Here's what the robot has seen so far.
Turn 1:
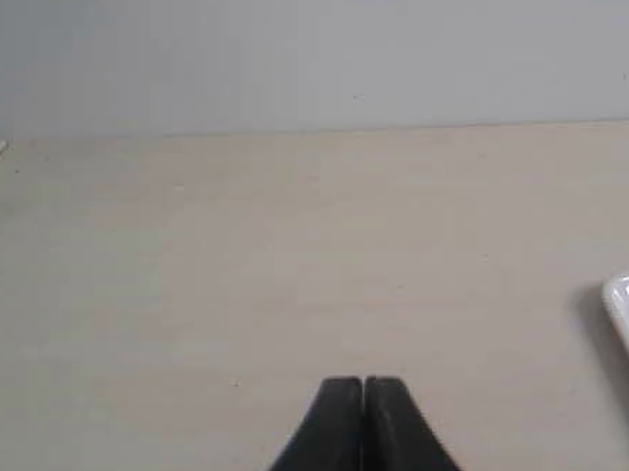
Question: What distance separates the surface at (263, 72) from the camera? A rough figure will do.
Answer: Somewhere near 26 inches.

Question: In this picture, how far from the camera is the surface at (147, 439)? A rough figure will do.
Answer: Its depth is about 14 inches.

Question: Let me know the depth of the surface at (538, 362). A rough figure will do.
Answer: About 15 inches.

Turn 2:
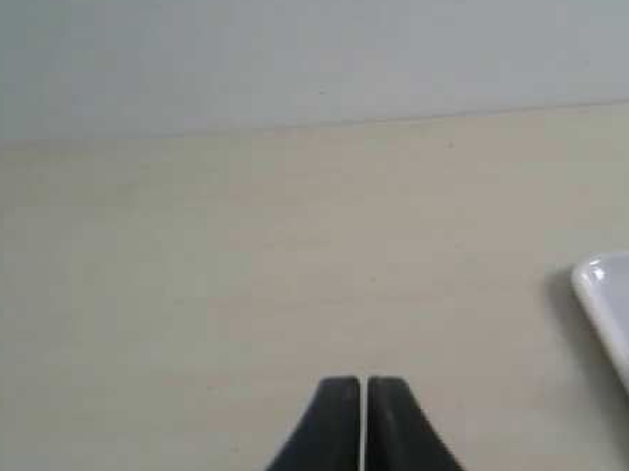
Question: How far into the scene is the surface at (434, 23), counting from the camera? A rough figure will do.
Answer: I'd estimate 24 inches.

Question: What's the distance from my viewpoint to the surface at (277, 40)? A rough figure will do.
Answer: Roughly 25 inches.

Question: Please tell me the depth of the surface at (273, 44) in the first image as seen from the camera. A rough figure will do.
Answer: Close to 25 inches.

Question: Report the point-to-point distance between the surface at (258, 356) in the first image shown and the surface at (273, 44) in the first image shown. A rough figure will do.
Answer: roughly 13 inches

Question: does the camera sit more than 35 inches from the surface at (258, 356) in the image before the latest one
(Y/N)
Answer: N.

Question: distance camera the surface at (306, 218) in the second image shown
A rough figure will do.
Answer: About 21 inches from the camera.

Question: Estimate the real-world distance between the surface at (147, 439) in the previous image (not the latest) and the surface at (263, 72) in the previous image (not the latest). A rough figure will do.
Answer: Somewhere around 15 inches.

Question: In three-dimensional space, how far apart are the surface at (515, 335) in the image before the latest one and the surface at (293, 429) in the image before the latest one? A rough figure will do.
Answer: approx 6 inches

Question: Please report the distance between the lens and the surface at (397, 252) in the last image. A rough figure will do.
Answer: Roughly 19 inches.

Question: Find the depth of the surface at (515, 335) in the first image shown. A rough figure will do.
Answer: That's 16 inches.

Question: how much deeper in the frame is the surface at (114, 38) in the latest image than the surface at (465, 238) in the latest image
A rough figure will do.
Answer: Around 6 inches, I think.

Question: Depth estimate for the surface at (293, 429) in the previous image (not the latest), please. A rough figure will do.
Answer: Roughly 14 inches.

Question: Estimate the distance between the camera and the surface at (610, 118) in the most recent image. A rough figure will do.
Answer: About 25 inches from the camera.

